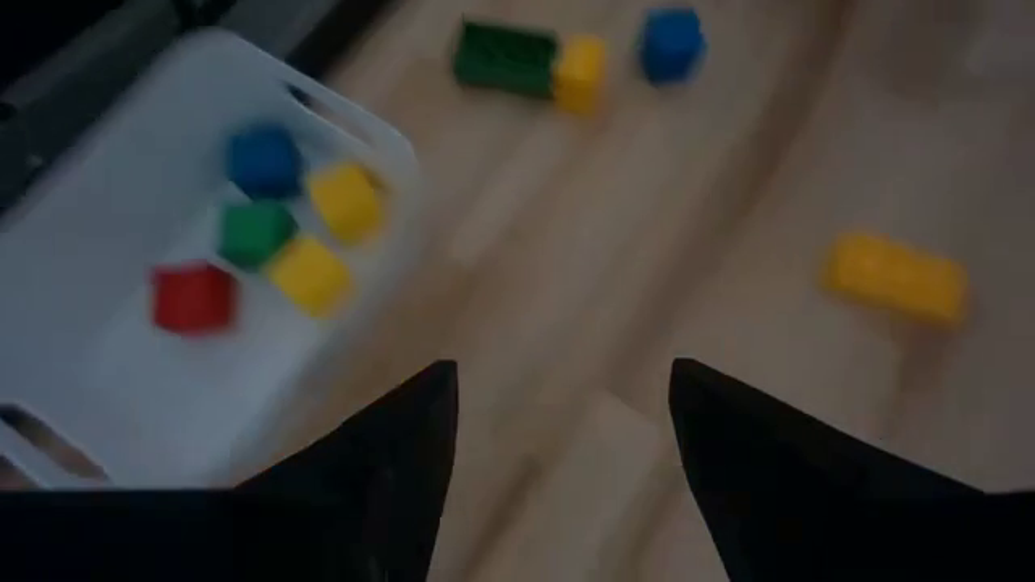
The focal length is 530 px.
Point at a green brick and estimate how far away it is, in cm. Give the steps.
Position in the image: (261, 225)
Edges: (257, 202), (257, 267)
Apparent size = 267 - 202 = 65 px
Actual size ≈ 3.4 cm
Distance from the camera = focal length * actual size / apparent size = 530 * 3.4 / 65 = 27.7 cm
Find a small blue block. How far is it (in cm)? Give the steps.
Position in the image: (264, 156)
Edges: (227, 160), (301, 160)
Apparent size = 301 - 227 = 74 px
Actual size ≈ 3.8 cm
Distance from the camera = focal length * actual size / apparent size = 530 * 3.8 / 74 = 27.2 cm
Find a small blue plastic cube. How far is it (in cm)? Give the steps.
Position in the image: (670, 39)
Edges: (639, 49), (703, 40)
Apparent size = sqrt((703 - 639)^2 + (49 - 40)^2) = 65 px
Actual size ≈ 3.7 cm
Distance from the camera = focal length * actual size / apparent size = 530 * 3.7 / 65 = 30.2 cm
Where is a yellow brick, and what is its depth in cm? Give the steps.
Position in the image: (308, 272)
Edges: (290, 297), (334, 254)
Apparent size = sqrt((334 - 290)^2 + (297 - 254)^2) = 62 px
Actual size ≈ 3.1 cm
Distance from the camera = focal length * actual size / apparent size = 530 * 3.1 / 62 = 26.5 cm
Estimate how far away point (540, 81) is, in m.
0.32
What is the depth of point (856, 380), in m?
0.28
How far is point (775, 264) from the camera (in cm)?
30.3
